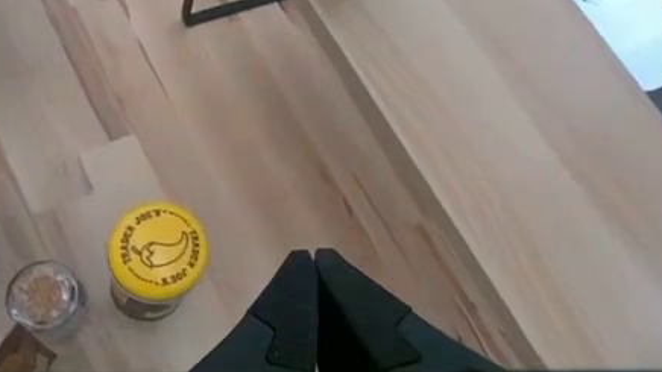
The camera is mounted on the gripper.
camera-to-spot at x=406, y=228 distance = 424 mm
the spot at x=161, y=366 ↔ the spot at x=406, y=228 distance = 222 mm
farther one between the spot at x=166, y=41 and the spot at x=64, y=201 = The spot at x=166, y=41
